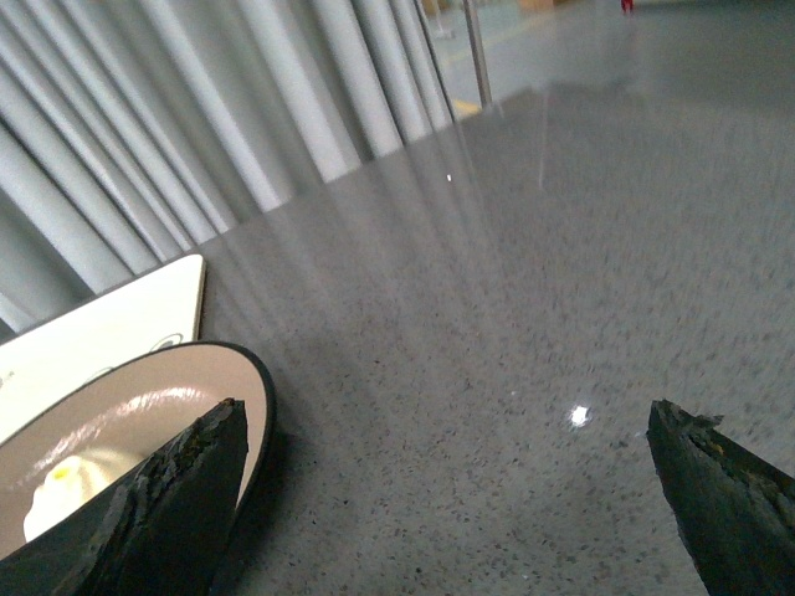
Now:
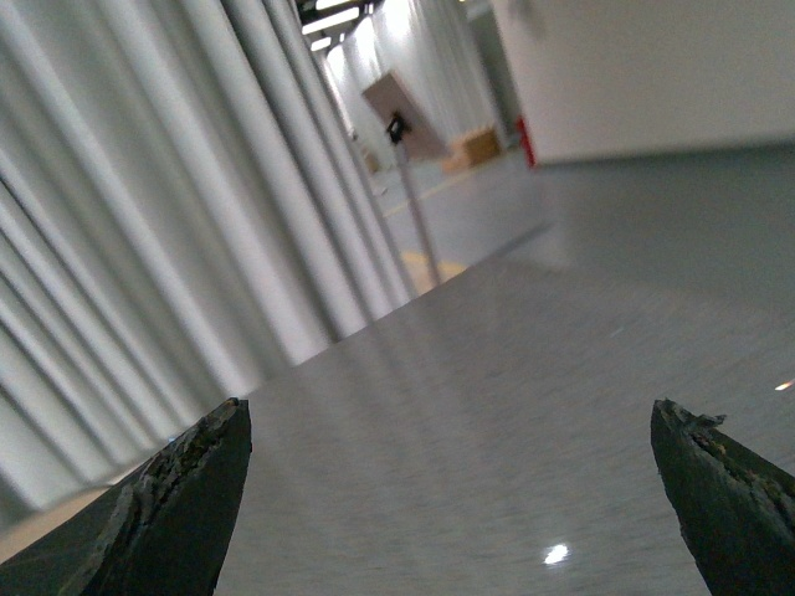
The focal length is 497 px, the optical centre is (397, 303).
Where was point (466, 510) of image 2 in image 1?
[454, 297]
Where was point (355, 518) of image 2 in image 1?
[354, 302]
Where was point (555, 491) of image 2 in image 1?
[543, 283]
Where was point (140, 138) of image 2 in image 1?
out of view
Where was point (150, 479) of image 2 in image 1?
on the gripper
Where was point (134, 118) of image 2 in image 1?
out of view
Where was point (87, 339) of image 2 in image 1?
[127, 136]
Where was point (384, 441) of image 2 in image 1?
[394, 243]
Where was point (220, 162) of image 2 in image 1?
out of view
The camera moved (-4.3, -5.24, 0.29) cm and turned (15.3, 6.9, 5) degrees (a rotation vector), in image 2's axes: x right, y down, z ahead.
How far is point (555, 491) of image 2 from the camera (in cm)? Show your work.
Match in image 1: (543, 283)
Lens distortion: small
With the camera's turn undone = (543, 283) rotated by (-15.3, -6.9, -5) degrees = (486, 406)
Shift in y = 406 − 491 = -85 px
Pixels from centre = 406 − 303 = 103 px
Depth = (focal length × move down − pixels from centre × move ahead) / shift = (497 × (-5.24) − 103 × 0.29) / (-85) = (-2604.28 − 29.87) / (-85) = -2634.15 / (-85) = 31.0 cm
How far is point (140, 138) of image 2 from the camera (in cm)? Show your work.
Match in image 1: out of view, so can't triangulate
Estimated depth ≈ 58.9 cm
